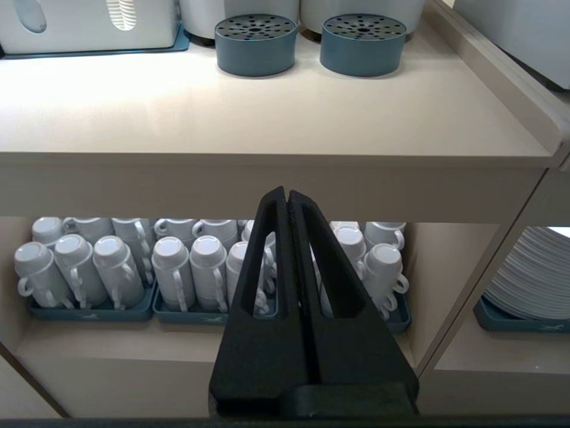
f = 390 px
The scene depth at the white mugs at column 110, row 267 is 0.741 m.
Point column 200, row 243 has a depth from the camera of 0.749 m.
Point column 75, row 340 appears at a camera distance of 0.777 m.
Of point column 568, row 264 and point column 332, row 71, the more remote from the camera is point column 568, row 264.
From where the picture was taken, point column 208, row 76 is about 0.556 m away.
The camera sees point column 463, row 363 at a depth of 0.795 m.
The distance between the lens and point column 506, row 405 is 0.886 m.
